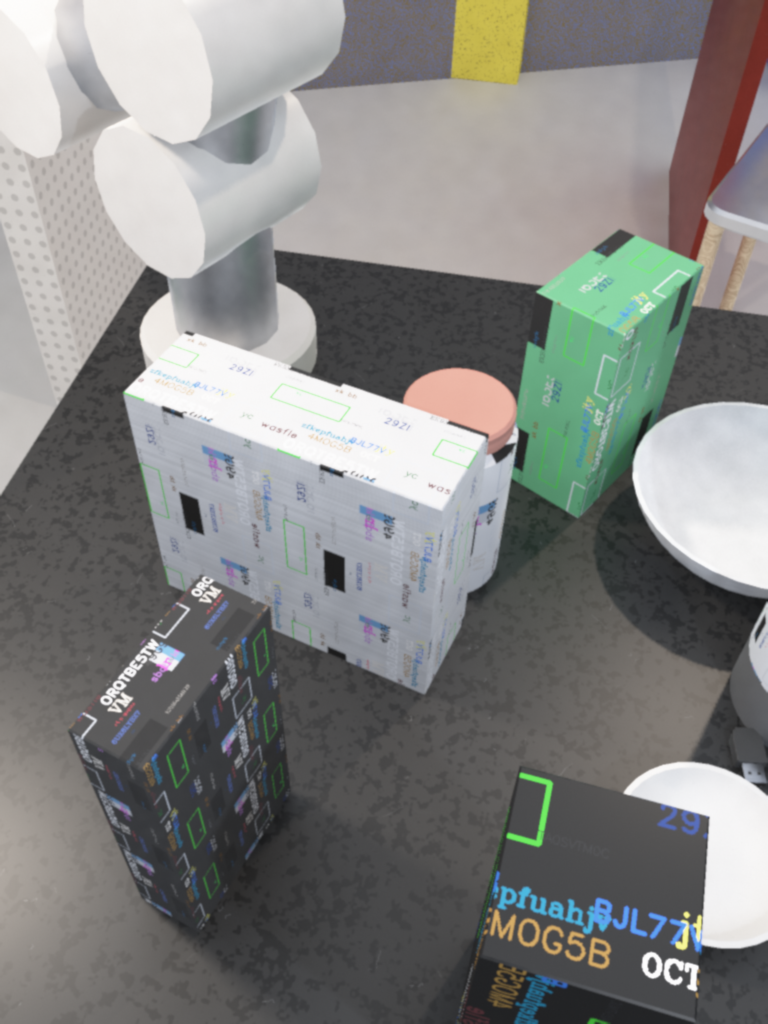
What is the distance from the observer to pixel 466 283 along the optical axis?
87.7cm

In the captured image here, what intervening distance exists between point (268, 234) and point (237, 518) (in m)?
0.254

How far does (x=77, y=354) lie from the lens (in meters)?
1.792

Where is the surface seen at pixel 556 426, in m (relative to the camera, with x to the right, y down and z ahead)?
(0.115, -0.057, 0.652)

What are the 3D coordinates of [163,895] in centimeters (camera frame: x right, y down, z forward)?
(-10.8, 18.9, 48.0)

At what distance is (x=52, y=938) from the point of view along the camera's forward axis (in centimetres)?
49.4

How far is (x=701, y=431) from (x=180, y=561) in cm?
37.9

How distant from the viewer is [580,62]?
9.715 ft

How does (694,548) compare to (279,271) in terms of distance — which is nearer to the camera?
(694,548)

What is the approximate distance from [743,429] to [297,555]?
0.355 meters

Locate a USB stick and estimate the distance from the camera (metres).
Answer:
(749, 755), 0.561 metres

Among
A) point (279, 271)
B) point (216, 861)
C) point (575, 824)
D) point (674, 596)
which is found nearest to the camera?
point (575, 824)

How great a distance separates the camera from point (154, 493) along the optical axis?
0.574 m

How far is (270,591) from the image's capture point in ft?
1.938

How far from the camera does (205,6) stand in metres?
0.526

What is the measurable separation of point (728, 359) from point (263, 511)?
0.466 meters

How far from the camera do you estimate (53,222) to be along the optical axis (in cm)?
162.4

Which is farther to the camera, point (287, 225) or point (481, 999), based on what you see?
point (287, 225)
